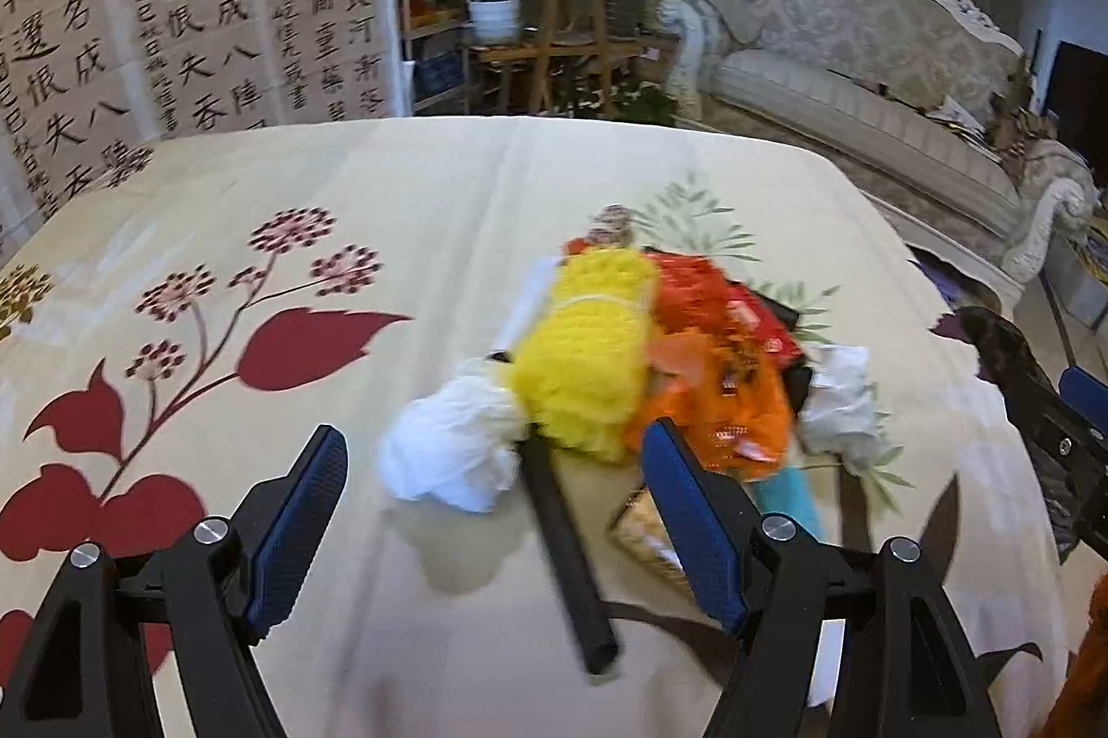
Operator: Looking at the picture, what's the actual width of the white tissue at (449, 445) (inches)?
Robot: ~1.6 inches
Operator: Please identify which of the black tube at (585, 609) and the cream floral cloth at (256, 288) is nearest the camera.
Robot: the black tube
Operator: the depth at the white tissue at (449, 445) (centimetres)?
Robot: ~14.3 centimetres
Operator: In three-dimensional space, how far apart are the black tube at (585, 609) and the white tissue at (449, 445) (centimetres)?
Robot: ~6.7 centimetres
